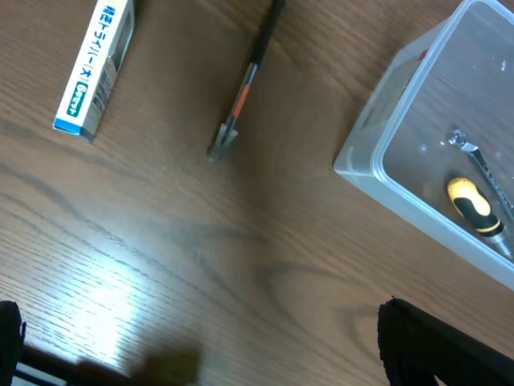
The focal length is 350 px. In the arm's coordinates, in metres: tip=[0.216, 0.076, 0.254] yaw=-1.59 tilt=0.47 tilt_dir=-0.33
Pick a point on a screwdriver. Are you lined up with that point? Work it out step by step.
Screwdriver: at (469, 202)
Going straight down, the gripper lands at: (168, 224)
Offset right in the picture ≈ 0.330 m
Offset up in the picture ≈ 0.025 m
Picture right, in the arm's axes = (cos(yaw), sin(yaw)) = (cos(-1.59), sin(-1.59)) = (-0.019, -1.000)
Picture up, in the arm's axes = (-sin(yaw), cos(yaw)) = (1.000, -0.019)
Move = offset right × picture right + offset up × picture up = 0.330 × (-0.019, -1.000) + 0.025 × (1.000, -0.019) = (0.019, -0.330) m
Target = tip + move = (0.216, 0.076) + (0.019, -0.330) = (0.235, -0.254) m
Length of the move = √(0.019² + (-0.330)²) = 0.331 m
Lined up (within 0.02 m)? 0.331 ≥ 0.02, so no
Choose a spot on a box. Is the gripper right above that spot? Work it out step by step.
Box: at (112, 21)
Going straight down, the gripper lands at: (168, 224)
Offset right in the picture ≈ -0.048 m
Offset up in the picture ≈ 0.167 m
Picture right, in the arm's axes = (cos(yaw), sin(yaw)) = (cos(-1.59), sin(-1.59)) = (-0.019, -1.000)
Picture up, in the arm's axes = (-sin(yaw), cos(yaw)) = (1.000, -0.019)
Move = offset right × picture right + offset up × picture up = -0.048 × (-0.019, -1.000) + 0.167 × (1.000, -0.019) = (0.168, 0.045) m
Target = tip + move = (0.216, 0.076) + (0.168, 0.045) = (0.384, 0.121) m
Length of the move = √(0.168² + 0.045²) = 0.174 m
Lined up (within 0.02 m)? 0.174 ≥ 0.02, so no
